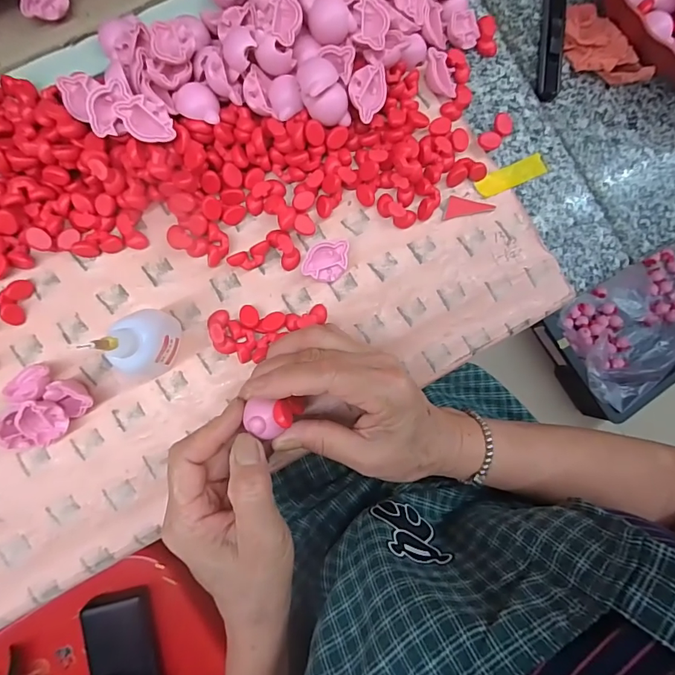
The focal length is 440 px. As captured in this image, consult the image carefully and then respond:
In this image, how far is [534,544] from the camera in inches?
9.32

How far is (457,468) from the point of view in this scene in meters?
0.295

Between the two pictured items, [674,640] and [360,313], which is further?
[360,313]

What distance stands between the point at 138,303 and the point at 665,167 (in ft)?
1.432

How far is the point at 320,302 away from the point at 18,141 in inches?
8.88

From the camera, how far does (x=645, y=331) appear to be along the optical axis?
1.095 m

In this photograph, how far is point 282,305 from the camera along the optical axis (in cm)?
32.1

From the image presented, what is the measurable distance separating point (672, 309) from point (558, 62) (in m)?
1.032

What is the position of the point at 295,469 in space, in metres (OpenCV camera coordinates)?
(-0.038, 0.121, 0.407)

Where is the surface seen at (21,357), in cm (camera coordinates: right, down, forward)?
(-22.1, 1.3, 31.0)

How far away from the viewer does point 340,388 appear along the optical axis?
0.803 ft

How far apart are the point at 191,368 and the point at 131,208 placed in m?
0.120

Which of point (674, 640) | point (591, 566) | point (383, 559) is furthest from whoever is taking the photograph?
point (383, 559)

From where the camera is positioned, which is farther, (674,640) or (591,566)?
(591,566)

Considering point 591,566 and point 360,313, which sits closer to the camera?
point 591,566

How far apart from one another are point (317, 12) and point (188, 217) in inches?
6.40

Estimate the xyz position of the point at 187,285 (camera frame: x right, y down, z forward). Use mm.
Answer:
(-109, -38, 318)

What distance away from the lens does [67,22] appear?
311mm

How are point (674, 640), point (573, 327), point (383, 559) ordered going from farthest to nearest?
point (573, 327) → point (383, 559) → point (674, 640)

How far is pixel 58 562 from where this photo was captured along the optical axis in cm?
31.0

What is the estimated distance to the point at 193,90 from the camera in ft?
0.954

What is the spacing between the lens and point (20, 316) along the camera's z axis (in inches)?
12.12

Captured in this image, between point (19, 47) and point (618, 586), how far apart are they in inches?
19.33
